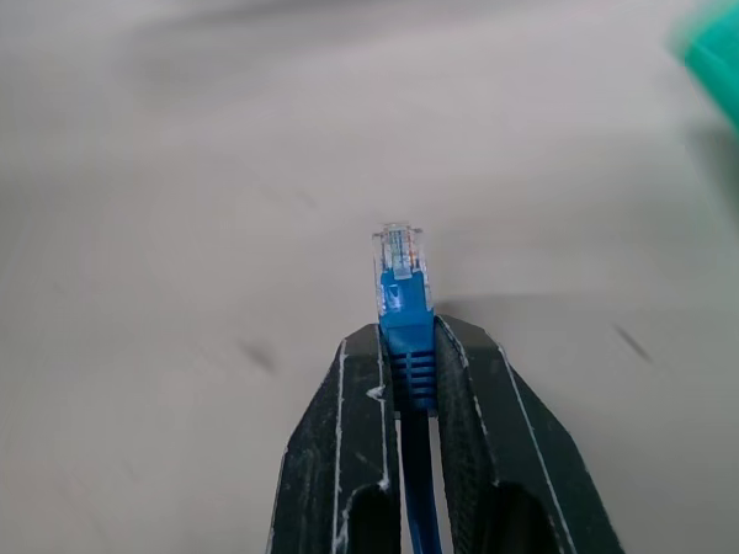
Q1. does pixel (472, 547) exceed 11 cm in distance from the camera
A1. Nope

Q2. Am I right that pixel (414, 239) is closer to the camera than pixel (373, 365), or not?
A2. Nope

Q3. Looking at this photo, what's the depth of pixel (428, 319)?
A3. 9.2 cm

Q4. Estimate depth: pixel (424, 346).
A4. 9.0 cm

